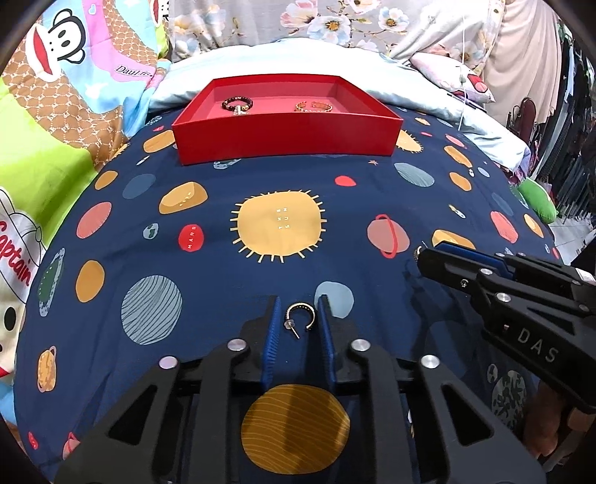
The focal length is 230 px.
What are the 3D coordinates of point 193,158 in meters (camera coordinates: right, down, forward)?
(-0.108, -0.086, 0.208)

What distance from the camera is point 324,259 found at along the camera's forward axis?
150mm

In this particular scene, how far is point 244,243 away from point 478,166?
37.8cm

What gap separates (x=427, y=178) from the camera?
22.2 cm

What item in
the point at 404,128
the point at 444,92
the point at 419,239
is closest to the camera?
the point at 419,239

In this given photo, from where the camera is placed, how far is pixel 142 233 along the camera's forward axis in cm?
15.3

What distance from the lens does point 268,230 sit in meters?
0.162

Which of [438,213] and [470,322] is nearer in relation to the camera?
[470,322]

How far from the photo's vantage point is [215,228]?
0.161 m

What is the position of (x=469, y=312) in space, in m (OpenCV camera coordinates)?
(0.124, 0.051, 0.125)

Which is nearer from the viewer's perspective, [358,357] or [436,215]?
[358,357]

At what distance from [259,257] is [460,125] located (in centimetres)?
61.3

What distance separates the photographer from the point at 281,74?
0.333 m

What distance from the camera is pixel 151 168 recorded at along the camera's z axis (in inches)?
8.41

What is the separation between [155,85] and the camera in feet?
1.134

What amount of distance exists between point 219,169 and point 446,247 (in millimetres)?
206

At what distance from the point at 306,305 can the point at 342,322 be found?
0.121 feet
